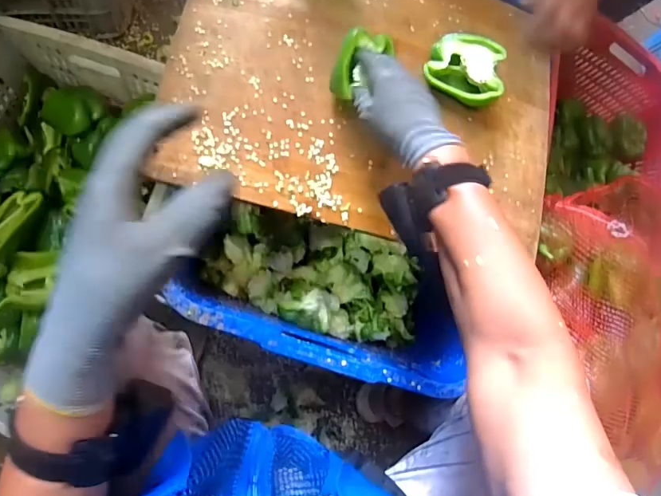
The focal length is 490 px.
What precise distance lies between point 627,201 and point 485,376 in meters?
0.623

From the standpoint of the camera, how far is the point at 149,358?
0.337 metres

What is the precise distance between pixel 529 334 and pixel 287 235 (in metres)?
0.431

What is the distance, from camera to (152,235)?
22.5 centimetres

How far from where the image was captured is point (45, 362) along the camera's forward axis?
219 millimetres

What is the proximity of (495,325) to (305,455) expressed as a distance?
0.682ft

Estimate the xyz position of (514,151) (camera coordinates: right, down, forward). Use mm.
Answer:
(230, -119, 569)

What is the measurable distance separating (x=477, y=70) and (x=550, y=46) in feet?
0.650

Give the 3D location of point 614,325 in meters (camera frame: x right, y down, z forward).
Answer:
(0.355, 0.087, 0.527)

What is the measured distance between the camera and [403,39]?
0.549 meters

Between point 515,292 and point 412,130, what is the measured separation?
0.167 m

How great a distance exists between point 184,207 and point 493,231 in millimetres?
223

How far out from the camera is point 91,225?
0.732 ft

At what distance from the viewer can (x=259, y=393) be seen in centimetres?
76.5

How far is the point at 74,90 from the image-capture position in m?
0.589

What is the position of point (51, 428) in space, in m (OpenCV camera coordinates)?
(-0.148, 0.098, 0.221)

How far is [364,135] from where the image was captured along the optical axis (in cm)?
53.1

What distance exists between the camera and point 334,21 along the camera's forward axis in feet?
1.752

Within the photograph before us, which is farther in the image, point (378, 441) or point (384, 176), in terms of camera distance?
point (378, 441)
